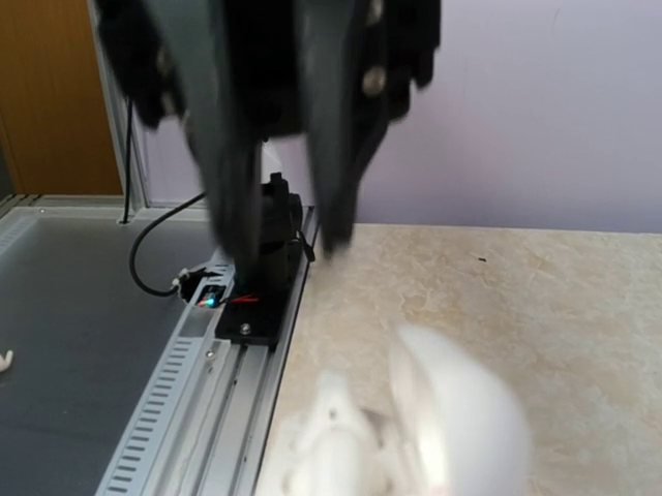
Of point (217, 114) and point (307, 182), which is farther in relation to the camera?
point (307, 182)

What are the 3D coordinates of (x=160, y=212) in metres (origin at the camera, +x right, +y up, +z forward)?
(-0.260, 0.057, 0.810)

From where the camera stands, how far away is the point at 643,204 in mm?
751

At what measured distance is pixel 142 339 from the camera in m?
0.556

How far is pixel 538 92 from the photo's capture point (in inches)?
26.94

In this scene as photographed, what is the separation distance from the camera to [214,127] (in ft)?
0.317

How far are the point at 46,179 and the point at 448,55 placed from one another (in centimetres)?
78.5

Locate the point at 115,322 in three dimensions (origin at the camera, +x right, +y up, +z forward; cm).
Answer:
(-24.3, -8.6, 58.1)

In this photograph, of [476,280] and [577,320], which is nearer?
[577,320]

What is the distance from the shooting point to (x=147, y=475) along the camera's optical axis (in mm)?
407

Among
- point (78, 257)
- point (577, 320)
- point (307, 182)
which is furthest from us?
point (307, 182)

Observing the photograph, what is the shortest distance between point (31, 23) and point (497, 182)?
83.4cm

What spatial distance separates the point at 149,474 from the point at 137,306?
24.4cm

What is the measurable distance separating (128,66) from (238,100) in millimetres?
37

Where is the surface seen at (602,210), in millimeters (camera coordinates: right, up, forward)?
(430, 59, 764)

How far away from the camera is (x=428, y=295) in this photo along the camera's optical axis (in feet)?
2.018

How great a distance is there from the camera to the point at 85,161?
36.74 inches

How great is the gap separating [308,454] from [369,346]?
0.147 metres

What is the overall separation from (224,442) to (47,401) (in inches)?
7.60

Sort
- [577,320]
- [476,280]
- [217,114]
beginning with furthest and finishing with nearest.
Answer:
[476,280], [577,320], [217,114]

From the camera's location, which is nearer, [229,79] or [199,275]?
[229,79]

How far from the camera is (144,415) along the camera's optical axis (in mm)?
463

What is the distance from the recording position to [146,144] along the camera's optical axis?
78.9 centimetres
